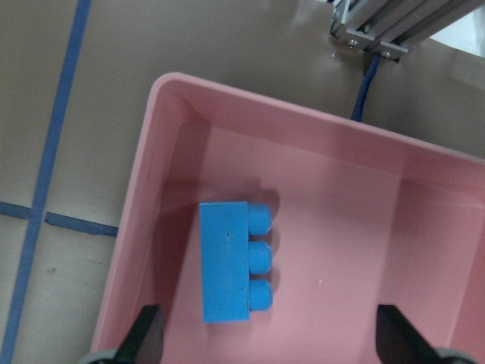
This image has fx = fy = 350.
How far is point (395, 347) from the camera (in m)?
0.126
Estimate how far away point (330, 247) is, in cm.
33.9
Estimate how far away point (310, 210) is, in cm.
33.4
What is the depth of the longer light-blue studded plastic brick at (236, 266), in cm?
27.9
